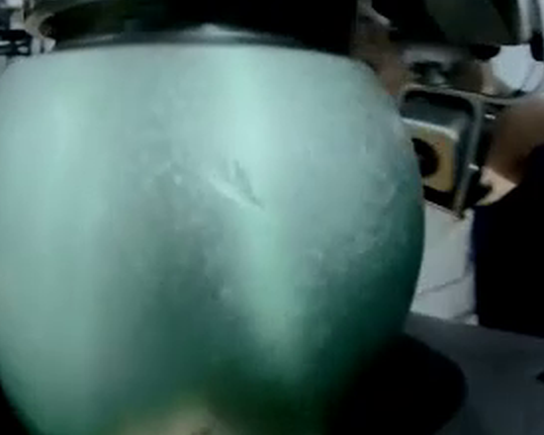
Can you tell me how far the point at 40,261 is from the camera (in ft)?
0.116

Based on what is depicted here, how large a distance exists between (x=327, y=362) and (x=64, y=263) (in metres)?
0.045

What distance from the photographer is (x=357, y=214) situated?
0.158ft

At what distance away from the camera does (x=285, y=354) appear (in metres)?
0.048

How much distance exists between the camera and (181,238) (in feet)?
0.129

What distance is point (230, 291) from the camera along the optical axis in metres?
0.043

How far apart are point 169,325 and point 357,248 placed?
3.1cm

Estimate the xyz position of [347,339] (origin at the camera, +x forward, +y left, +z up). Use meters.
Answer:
(0.053, -0.013, -0.021)

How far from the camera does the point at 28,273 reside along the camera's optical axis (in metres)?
0.036

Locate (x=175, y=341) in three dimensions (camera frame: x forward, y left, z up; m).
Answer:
(0.041, 0.013, -0.018)

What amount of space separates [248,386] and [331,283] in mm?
21

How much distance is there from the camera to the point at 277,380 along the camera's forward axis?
0.048 meters

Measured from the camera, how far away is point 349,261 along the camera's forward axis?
0.161 ft

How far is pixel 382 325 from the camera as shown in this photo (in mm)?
59

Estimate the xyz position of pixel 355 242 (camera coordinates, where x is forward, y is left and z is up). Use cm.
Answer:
(4.9, -1.3, -0.4)
